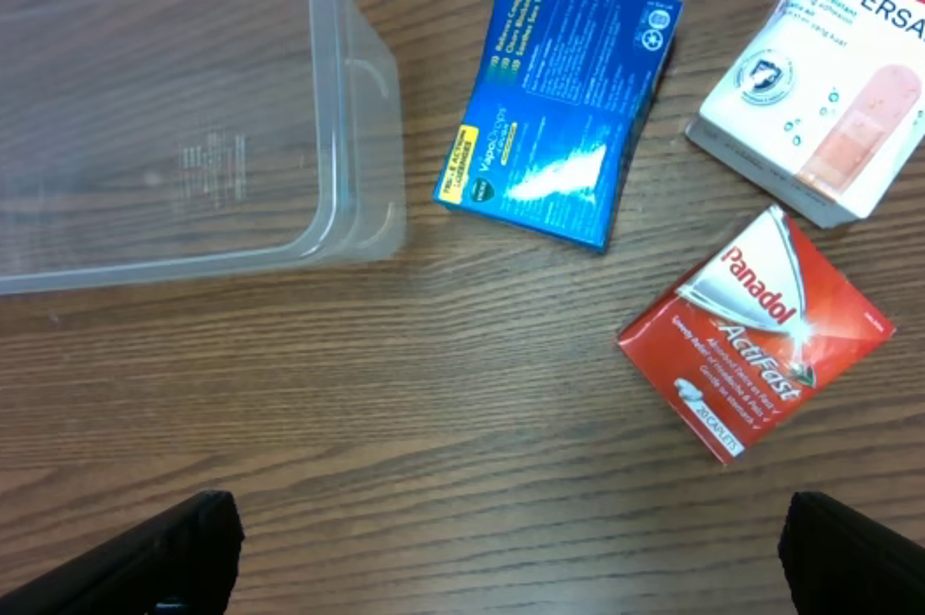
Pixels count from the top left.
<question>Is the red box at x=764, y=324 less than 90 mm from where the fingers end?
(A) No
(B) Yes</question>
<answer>A</answer>
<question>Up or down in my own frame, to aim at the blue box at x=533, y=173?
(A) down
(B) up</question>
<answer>B</answer>
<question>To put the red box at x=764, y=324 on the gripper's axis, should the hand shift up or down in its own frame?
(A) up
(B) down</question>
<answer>B</answer>
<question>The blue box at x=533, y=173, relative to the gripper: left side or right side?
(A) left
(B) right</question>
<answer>B</answer>
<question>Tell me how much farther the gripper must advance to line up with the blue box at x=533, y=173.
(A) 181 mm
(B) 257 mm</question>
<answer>A</answer>
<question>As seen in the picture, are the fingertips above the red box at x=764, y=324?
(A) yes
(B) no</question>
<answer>B</answer>
